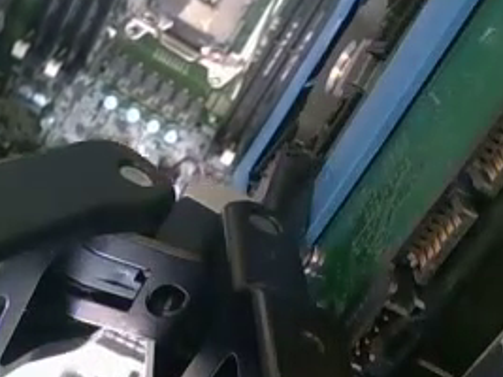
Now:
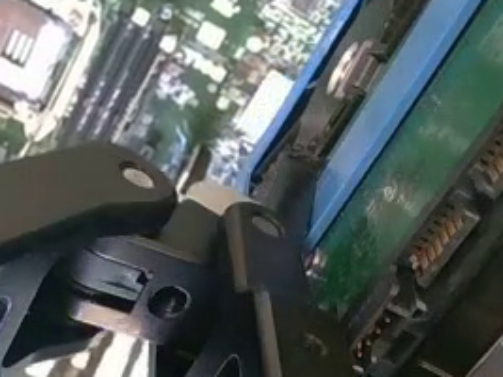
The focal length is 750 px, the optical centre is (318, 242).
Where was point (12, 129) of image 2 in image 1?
[194, 74]
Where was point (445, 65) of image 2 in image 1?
moved
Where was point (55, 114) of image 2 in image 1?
[242, 58]
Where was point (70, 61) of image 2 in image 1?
[265, 1]
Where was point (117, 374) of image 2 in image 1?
hidden
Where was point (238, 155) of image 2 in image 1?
hidden
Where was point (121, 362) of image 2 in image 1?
hidden
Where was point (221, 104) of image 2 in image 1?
hidden
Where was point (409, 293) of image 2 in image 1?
moved
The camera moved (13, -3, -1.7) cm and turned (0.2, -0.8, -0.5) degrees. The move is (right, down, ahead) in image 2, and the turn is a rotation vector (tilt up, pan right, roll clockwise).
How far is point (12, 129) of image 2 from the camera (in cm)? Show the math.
Same point in image 1: (194, 74)
Lens distortion: small
Without the rotation = (194, 74) rotated by (-0.2, 0.8, 0.5) degrees = (206, 76)
Shift in x = 206 - 12 = 194 px
Pixels from centre = 206 - 318 = -112 px
Depth = (focal length × move right - pixels from centre × move ahead) / shift = (750 × 13 - (-112) × (-1.7)) / 194 = (9750 - 190.4) / 194 = 9559.6 / 194 = 49.3 cm
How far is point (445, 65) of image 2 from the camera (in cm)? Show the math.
Same point in image 1: it moved, so can't triangulate
Depth ≈ 12.2 cm
